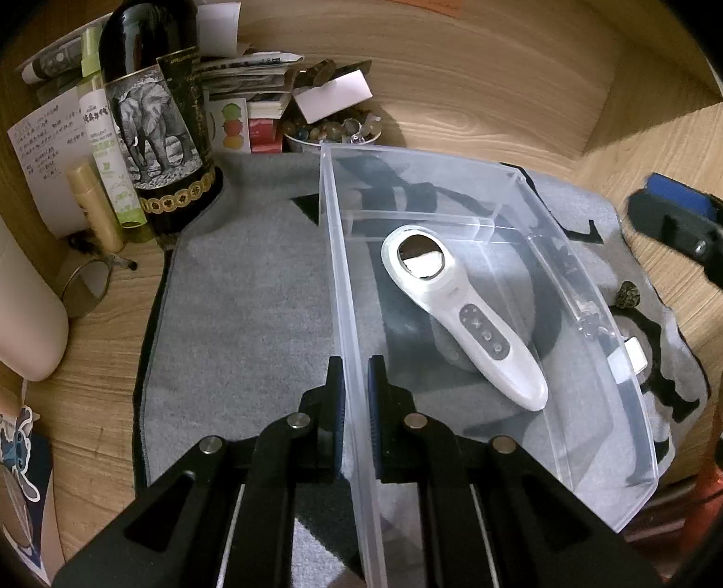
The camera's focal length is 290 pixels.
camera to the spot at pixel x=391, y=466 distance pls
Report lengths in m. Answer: around 0.066 m
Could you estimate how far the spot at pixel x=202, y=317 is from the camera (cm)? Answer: around 17.1 cm
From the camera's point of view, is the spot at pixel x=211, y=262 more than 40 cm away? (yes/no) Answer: no
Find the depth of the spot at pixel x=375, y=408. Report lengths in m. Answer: around 0.085 m
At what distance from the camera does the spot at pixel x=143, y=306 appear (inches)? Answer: around 7.0 in
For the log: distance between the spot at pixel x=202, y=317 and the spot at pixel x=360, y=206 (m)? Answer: around 0.139 m
